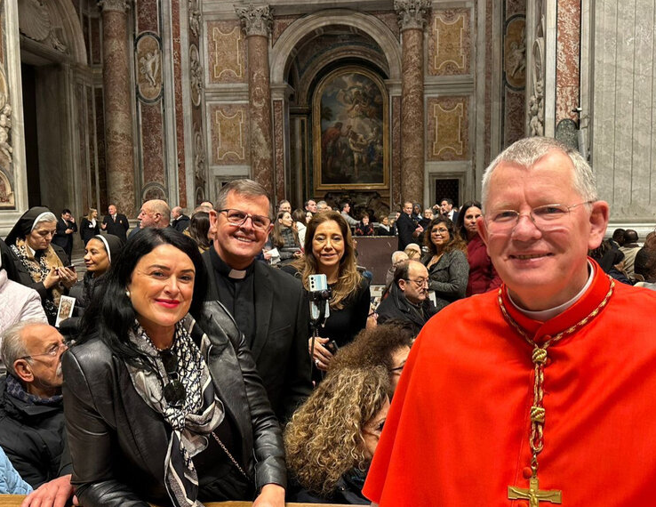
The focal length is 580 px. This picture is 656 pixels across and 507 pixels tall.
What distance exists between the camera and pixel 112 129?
1499 centimetres

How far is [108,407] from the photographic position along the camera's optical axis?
1700 millimetres

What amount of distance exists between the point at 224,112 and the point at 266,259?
12.7 m

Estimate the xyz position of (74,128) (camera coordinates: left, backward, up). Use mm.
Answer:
(6226, -14594, 3071)

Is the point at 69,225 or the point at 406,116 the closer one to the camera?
the point at 69,225

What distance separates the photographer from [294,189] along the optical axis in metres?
20.5

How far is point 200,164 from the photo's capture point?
17.1m

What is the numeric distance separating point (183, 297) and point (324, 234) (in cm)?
179

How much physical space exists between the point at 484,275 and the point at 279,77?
14.2 m

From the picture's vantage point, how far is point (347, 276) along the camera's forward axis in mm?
3584

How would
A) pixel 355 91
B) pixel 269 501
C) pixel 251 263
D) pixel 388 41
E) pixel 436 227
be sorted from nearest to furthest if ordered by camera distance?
pixel 269 501 → pixel 251 263 → pixel 436 227 → pixel 388 41 → pixel 355 91

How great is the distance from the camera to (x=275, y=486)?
71.5 inches

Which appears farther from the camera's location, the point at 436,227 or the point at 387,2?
the point at 387,2

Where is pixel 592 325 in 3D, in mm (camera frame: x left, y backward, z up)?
(-608, -1307, -167)

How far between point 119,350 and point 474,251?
148 inches

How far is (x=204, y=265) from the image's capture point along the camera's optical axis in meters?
2.00

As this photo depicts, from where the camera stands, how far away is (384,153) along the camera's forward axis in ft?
65.7

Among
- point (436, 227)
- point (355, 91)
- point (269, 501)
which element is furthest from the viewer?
point (355, 91)

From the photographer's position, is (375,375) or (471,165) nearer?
(375,375)

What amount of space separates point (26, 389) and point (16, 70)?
8078 millimetres

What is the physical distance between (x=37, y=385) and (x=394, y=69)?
16.3 meters

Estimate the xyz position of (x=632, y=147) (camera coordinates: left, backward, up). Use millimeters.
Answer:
(-4101, -7635, 1431)

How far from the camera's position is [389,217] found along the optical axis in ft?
53.1
